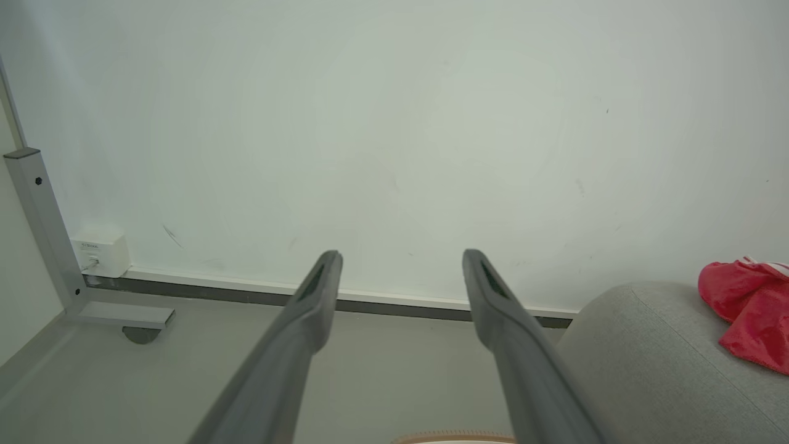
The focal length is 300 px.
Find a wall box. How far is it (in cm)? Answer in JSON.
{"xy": [99, 253], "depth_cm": 61.5}
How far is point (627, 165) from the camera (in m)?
0.672
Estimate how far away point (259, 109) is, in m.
0.557
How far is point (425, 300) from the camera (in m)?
0.804
